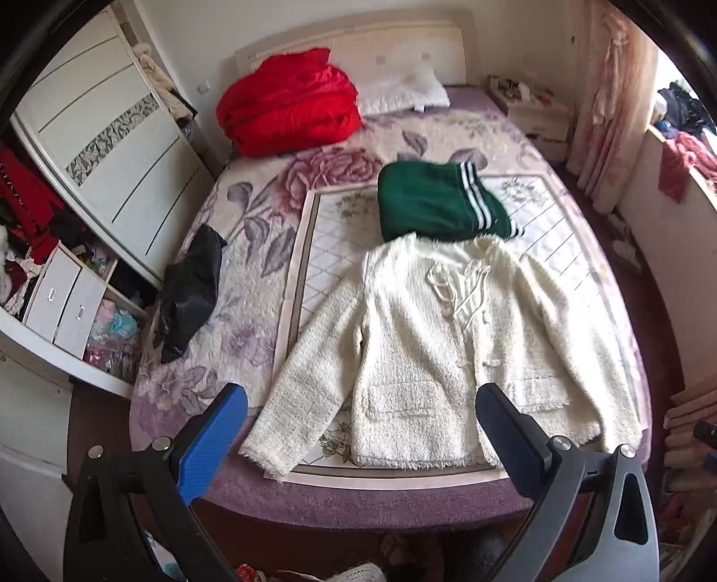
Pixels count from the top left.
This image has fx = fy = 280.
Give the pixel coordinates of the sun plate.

Not in the image

At what distance from the camera does pixel [481, 304] appear, in millimeters?

564

Point to a cream fuzzy jacket, then give the depth in millimeters.

[448, 349], 536 millimeters

Give a pixel on a white pillow, and its distance along the optical axis in millimeters.

[403, 90], 1122 millimeters

